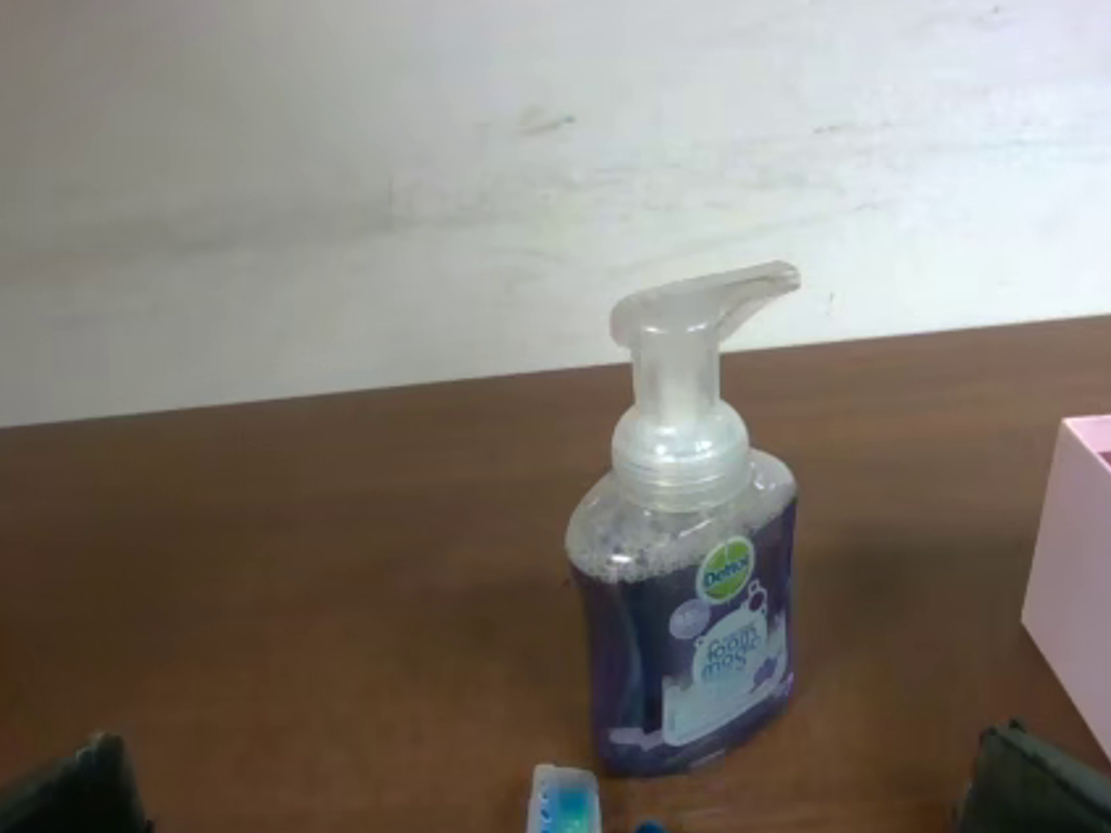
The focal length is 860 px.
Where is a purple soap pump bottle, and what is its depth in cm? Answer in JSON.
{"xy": [681, 524], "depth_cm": 25.5}
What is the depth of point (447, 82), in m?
0.541
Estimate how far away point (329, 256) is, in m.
0.603
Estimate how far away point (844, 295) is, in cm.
60.0
